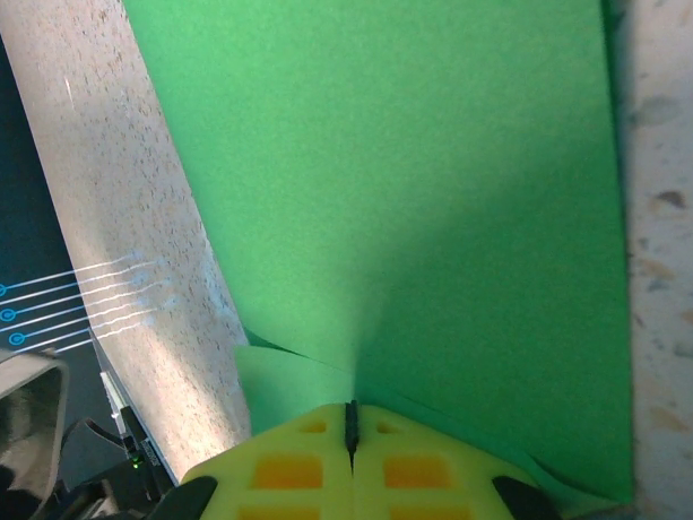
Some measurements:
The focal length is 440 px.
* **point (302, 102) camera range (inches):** 3.0
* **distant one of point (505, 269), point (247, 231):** point (247, 231)
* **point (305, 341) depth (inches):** 4.1
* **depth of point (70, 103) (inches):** 10.7
